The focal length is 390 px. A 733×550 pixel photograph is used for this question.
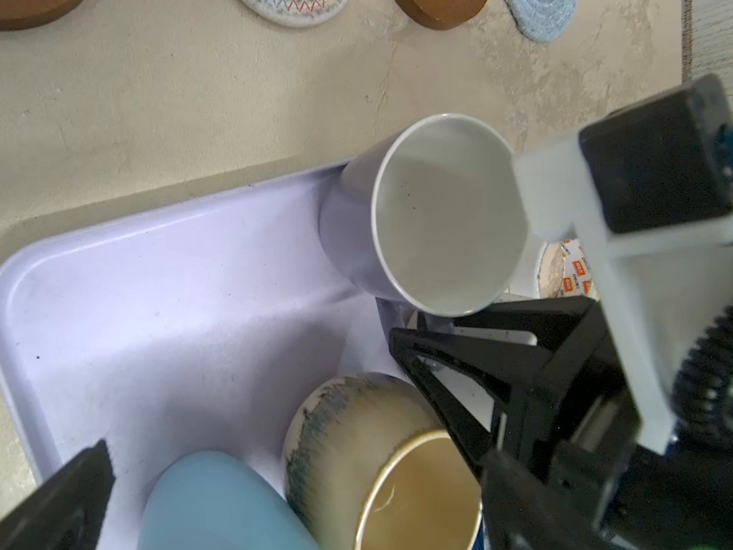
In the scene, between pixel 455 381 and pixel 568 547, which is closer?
pixel 568 547

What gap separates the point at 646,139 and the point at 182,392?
221mm

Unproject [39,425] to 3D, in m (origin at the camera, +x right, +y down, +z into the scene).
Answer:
(-0.159, 0.069, 0.169)

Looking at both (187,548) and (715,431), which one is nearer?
(715,431)

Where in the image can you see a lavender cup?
[440,213]

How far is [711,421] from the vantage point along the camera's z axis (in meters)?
0.123

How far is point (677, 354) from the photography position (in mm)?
131

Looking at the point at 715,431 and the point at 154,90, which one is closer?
the point at 715,431

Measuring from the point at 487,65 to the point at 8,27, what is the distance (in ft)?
1.058

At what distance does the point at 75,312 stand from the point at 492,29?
14.01 inches

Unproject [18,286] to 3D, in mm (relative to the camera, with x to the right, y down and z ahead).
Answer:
(-162, 6, 157)

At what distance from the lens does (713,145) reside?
0.108m

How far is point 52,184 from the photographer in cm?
16.3

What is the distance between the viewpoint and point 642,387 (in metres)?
0.130

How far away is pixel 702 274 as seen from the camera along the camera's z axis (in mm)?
125

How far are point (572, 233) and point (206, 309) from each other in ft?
0.577

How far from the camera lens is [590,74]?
420 mm

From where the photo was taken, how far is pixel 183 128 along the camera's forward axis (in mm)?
196
